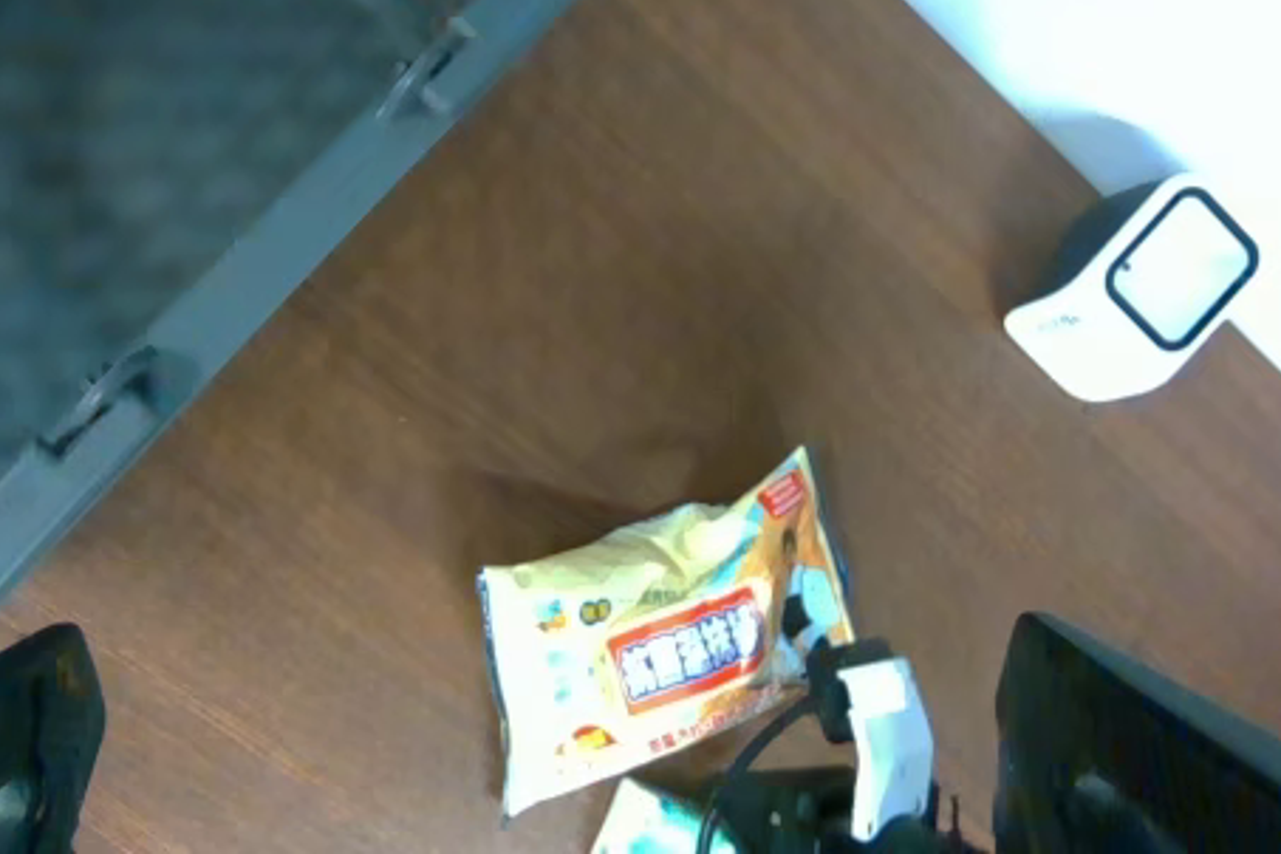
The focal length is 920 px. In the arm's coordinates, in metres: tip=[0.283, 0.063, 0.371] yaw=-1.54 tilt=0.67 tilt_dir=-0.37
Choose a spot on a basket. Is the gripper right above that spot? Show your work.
Basket: at (60, 72)
Where the gripper would land: (324, 528)
Offset right in the image ≈ -0.133 m
Offset up in the image ≈ 0.211 m
Image right, in the arm's axes = (cos(yaw), sin(yaw)) = (cos(-1.54), sin(-1.54)) = (0.031, -1.000)
Image up, in the arm's axes = (-sin(yaw), cos(yaw)) = (1.000, 0.031)
Move = offset right × image right + offset up × image up = -0.133 × (0.031, -1.000) + 0.211 × (1.000, 0.031) = (0.207, 0.140) m
New position = tip + move = (0.283, 0.063) + (0.207, 0.140) = (0.490, 0.203) m
Length of the move = √(0.207² + 0.140²) = 0.250 m
Lined up (within 0.02 m)? 0.250 ≥ 0.02, so no
